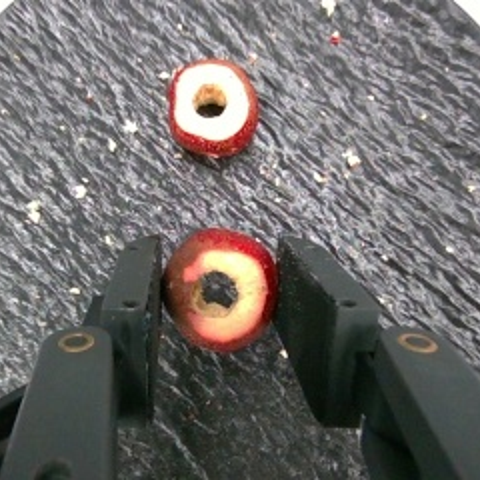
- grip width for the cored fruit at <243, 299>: 0.023 m
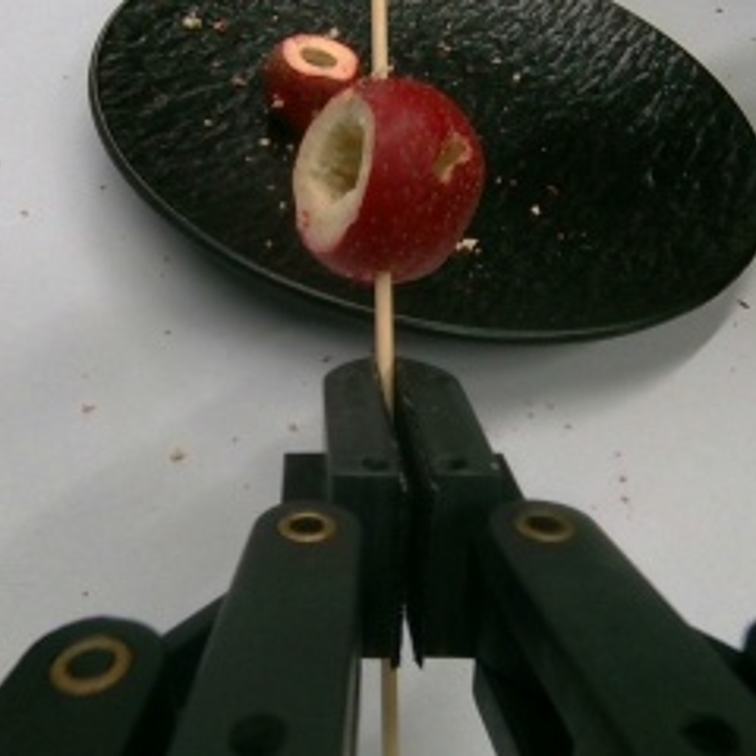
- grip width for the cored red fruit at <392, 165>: 0.026 m
